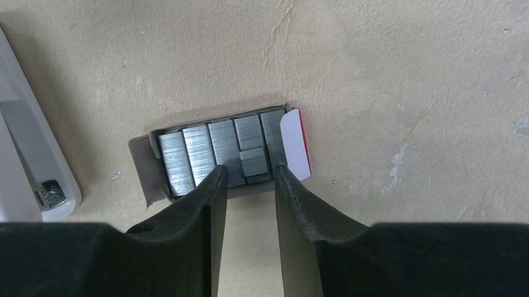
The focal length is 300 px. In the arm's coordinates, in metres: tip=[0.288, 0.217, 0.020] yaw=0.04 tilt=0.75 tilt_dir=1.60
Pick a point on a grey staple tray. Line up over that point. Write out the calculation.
Grey staple tray: at (221, 151)
Going straight down, the gripper lands at: (250, 170)
Gap right in the image: about -0.015 m
Gap up in the image: about 0.010 m
Image right, in the arm's axes = (cos(yaw), sin(yaw)) = (cos(0.04), sin(0.04)) = (0.999, 0.040)
Image up, in the arm's axes = (-sin(yaw), cos(yaw)) = (-0.040, 0.999)
Move = gap right * image right + gap up * image up = -0.015 * (0.999, 0.040) + 0.010 * (-0.040, 0.999) = (-0.015, 0.009) m
Goal = tip + move = (0.288, 0.217) + (-0.015, 0.009) = (0.273, 0.226) m
Length of the move = sqrt((-0.015)^2 + 0.009^2) = 0.017 m
Lined up to begin with (within 0.02 m)? 0.017 < 0.02, so yes
